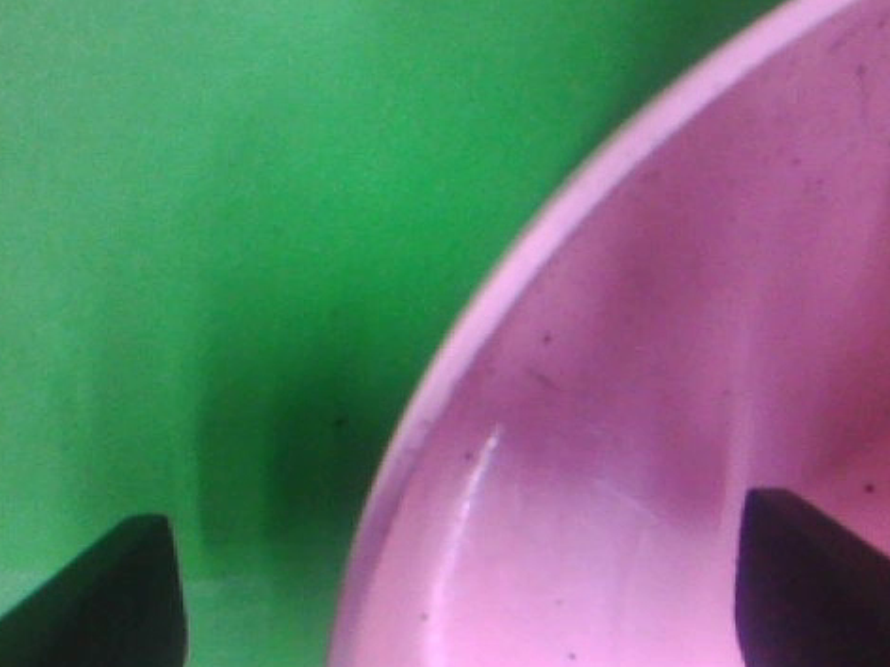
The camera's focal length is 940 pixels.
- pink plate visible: yep
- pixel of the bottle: not found
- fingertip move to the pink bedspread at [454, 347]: pink bedspread not visible
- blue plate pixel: not visible
